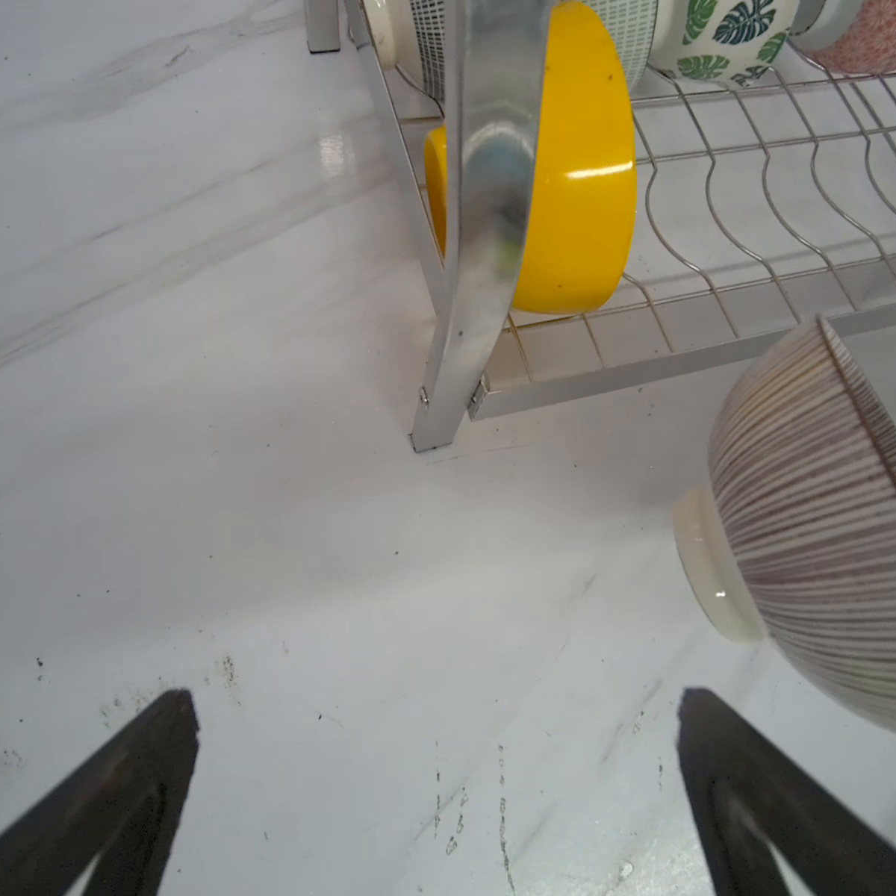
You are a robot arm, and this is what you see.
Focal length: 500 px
Q: How far apart sideways are the gripper tips and the pinkish-brown ribbed bowl near (831,543), and in what direction, in inches?
A: 3.5 in right.
Q: How far to go forward till I'm level with the pinkish-brown ribbed bowl near (831,543), in inches?
A: 1.1 in.
Q: In the direction the fingers point, how far is the orange-yellow bowl near (575,195) ahead of the jaws, in inches?
A: 5.0 in.
Q: how much left or right till im lined up with the orange-yellow bowl near (575,195)
Give it in inches.
A: 1.9 in right.
